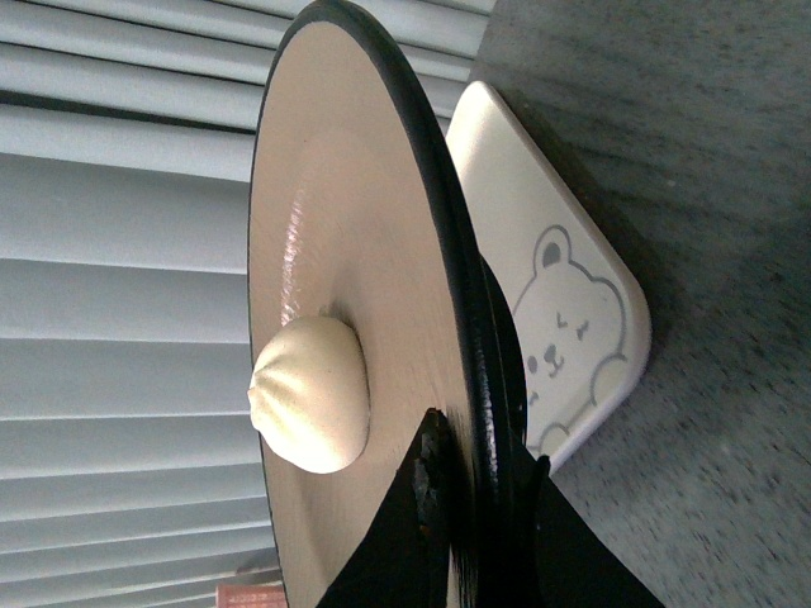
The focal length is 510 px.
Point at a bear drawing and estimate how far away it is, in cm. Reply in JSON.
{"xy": [567, 310], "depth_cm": 24.8}
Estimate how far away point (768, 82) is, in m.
0.160
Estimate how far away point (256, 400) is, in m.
0.175
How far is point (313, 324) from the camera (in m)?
0.179
